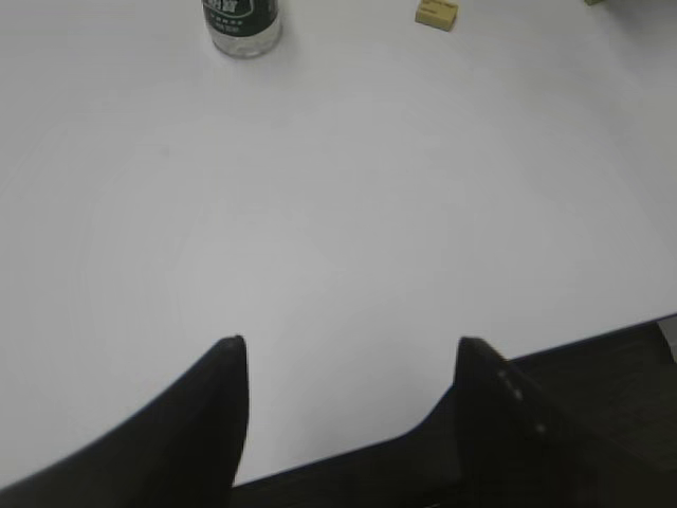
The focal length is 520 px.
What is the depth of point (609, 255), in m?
0.356
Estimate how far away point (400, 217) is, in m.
0.365
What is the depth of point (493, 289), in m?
0.343
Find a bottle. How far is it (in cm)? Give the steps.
Location: (245, 29)
Edges: (208, 29), (280, 29)
Span in pixels = 280 - 208 = 72 px
Real span ~ 5.6 cm
Depth = focal length * real span / span in pixels = 520 * 5.6 / 72 = 40.4 cm
